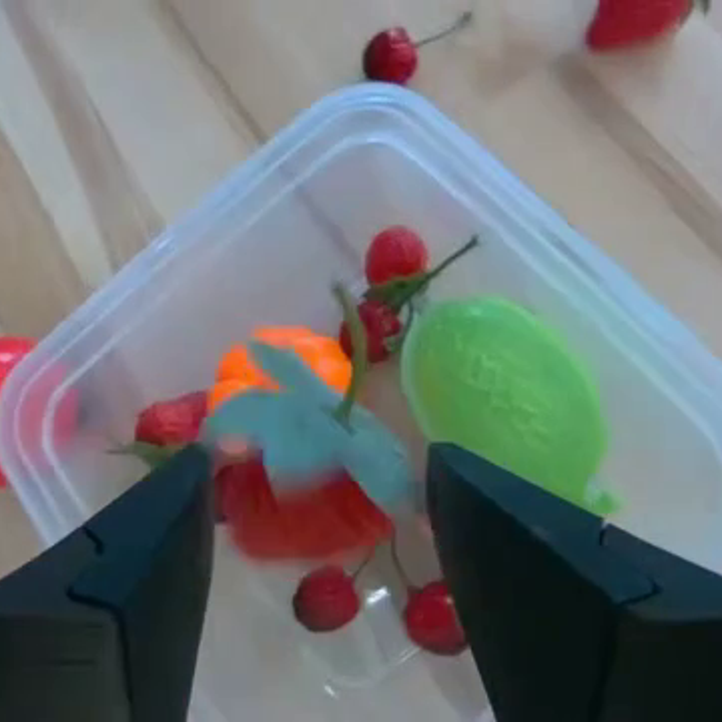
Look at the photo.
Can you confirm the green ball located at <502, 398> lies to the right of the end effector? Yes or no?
Yes.
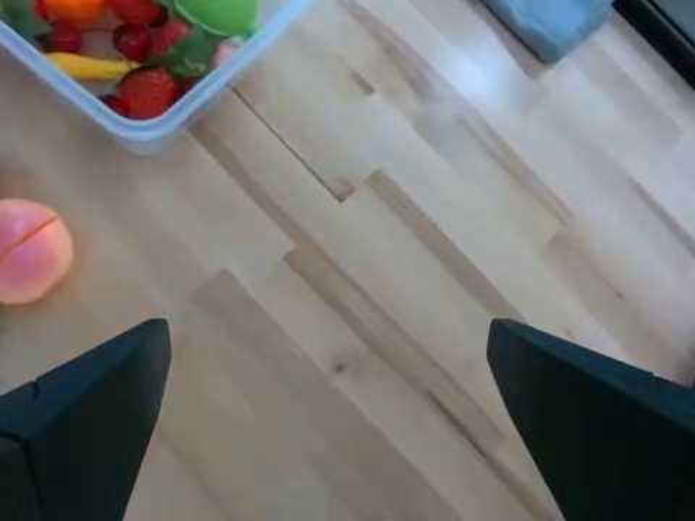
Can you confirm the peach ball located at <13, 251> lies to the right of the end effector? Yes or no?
No.
